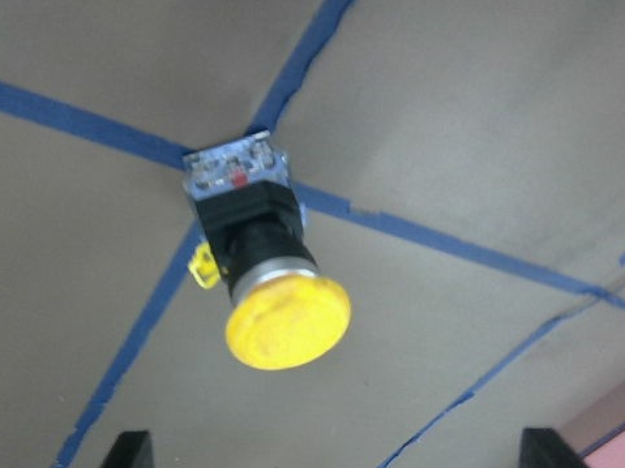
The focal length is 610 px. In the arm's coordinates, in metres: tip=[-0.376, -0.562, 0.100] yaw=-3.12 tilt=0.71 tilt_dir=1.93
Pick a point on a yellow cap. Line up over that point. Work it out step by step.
Yellow cap: at (294, 316)
Going straight down, the gripper lands at: (302, 341)
Error right in the picture: about -0.003 m
Error up in the picture: about 0.011 m
Picture right, in the arm's axes = (cos(yaw), sin(yaw)) = (cos(-3.12), sin(-3.12)) = (-1.000, -0.022)
Picture up, in the arm's axes = (-sin(yaw), cos(yaw)) = (0.022, -1.000)
Move = error right * picture right + error up * picture up = -0.003 * (-1.000, -0.022) + 0.011 * (0.022, -1.000) = (0.003, -0.011) m
Target = tip + move = (-0.376, -0.562) + (0.003, -0.011) = (-0.373, -0.573) m
Distance to move = sqrt(0.003^2 + (-0.011)^2) = 0.011 m
Already lined up (within 0.02 m)? 0.011 < 0.02, so yes
